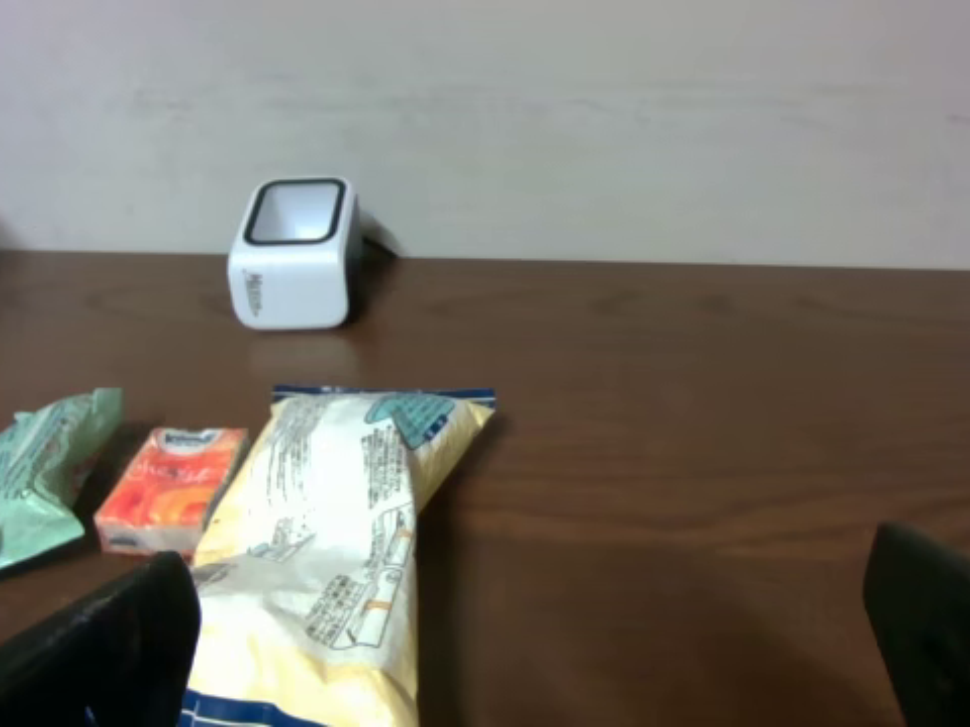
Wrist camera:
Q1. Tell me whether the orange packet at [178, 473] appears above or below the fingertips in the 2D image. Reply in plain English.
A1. In the 2D image, the orange packet at [178, 473] is above the fingertips.

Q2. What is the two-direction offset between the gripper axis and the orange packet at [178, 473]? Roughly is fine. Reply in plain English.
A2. The sideways and vertical offset from the gripper's axis to the orange packet at [178, 473] is 17 cm left and 11 cm down.

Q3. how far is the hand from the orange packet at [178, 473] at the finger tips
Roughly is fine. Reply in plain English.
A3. The separation between the fingertips and the orange packet at [178, 473] measures 28 cm.

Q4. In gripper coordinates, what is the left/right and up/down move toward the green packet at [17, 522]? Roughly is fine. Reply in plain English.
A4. Aligning the claw with the green packet at [17, 522] in the gripper's own frame takes 23 cm left and 12 cm down.

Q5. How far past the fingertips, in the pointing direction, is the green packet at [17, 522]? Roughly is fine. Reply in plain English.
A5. Moving straight along its axis, the tool tip reaches the level of the green packet at [17, 522] after 17 cm.

